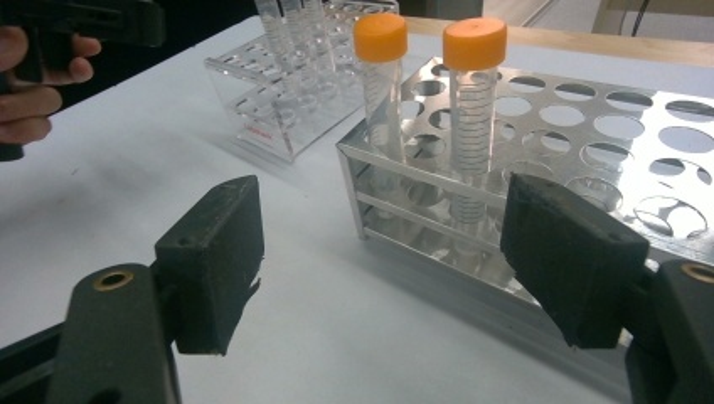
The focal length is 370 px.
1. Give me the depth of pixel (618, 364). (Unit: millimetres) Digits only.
159
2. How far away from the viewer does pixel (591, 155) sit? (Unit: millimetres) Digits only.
147
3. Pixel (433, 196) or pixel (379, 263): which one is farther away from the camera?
pixel (379, 263)
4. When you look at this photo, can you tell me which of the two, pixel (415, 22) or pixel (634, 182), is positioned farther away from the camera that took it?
pixel (415, 22)
